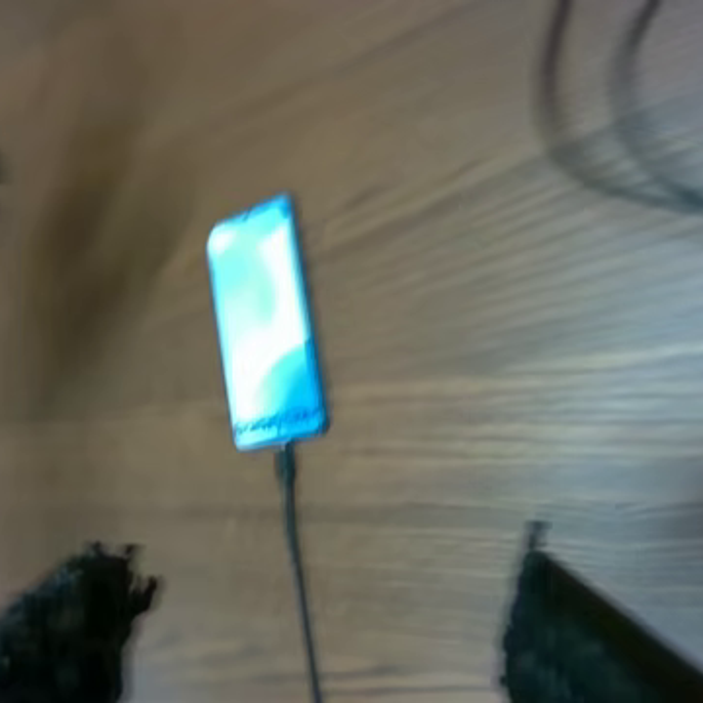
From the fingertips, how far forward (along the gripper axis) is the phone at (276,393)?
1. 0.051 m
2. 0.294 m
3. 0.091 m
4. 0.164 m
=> 2
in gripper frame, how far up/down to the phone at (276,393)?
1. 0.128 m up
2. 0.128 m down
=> 2
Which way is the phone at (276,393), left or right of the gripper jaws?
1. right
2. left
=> 2
